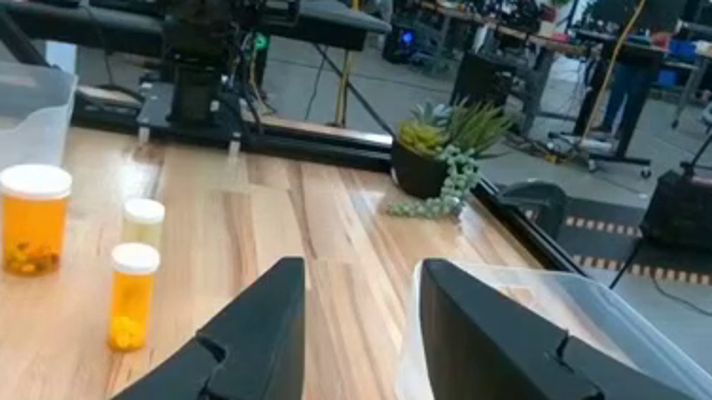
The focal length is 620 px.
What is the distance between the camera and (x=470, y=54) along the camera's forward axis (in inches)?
186.28

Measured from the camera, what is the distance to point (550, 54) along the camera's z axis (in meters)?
4.760

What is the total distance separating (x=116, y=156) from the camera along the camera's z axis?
638 millimetres

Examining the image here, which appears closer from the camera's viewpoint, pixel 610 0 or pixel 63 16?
pixel 63 16

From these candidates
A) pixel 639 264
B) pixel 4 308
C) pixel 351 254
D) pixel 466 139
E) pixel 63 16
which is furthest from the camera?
pixel 639 264

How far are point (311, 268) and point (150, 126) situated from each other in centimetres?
30.2

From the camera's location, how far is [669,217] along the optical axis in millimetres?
3140

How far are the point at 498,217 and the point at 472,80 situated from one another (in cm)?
426.5

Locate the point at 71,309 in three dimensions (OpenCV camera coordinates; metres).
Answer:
(-0.184, 0.071, 0.387)

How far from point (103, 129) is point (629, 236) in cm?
307.2

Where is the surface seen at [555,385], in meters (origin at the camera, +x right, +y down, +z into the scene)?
(0.020, 0.019, 0.065)

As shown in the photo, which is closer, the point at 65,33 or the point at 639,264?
the point at 65,33

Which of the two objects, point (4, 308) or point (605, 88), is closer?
point (4, 308)

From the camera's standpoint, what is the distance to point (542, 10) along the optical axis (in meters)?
4.846

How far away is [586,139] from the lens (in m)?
4.499

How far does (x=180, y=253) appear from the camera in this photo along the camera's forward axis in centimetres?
48.6

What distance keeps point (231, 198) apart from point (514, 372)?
1.827 ft

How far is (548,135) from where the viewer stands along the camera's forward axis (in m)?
4.598

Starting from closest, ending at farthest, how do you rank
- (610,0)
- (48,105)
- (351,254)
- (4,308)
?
(4,308) < (351,254) < (48,105) < (610,0)

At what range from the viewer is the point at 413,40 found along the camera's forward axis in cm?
503.2

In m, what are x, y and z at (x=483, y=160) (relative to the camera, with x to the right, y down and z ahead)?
(0.146, -0.047, 0.725)

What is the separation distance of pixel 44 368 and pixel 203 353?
0.317 metres

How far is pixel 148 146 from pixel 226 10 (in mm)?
237
